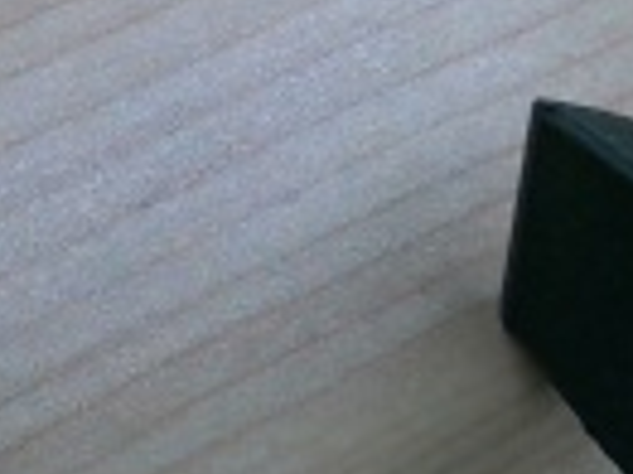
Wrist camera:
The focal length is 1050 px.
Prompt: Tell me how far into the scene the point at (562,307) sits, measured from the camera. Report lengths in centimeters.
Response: 9.4 centimeters.

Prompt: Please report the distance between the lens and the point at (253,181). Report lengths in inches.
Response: 4.5 inches.

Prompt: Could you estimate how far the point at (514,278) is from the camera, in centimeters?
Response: 11.2 centimeters.

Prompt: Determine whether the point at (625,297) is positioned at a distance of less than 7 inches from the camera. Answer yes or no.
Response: Yes.

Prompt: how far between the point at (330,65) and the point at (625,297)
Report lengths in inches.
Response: 1.9 inches.

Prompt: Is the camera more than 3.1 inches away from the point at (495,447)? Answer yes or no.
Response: Yes.

